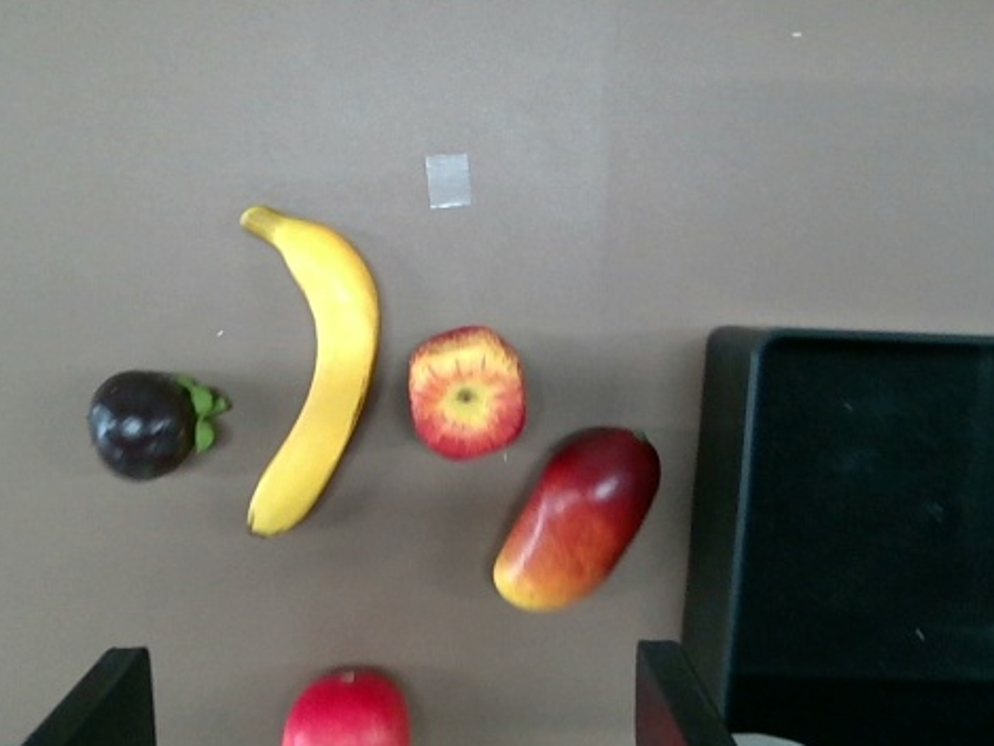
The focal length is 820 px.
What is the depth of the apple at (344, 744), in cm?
46.8
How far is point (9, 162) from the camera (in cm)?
47.0
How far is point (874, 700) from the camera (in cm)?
50.2
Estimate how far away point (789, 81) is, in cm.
46.8
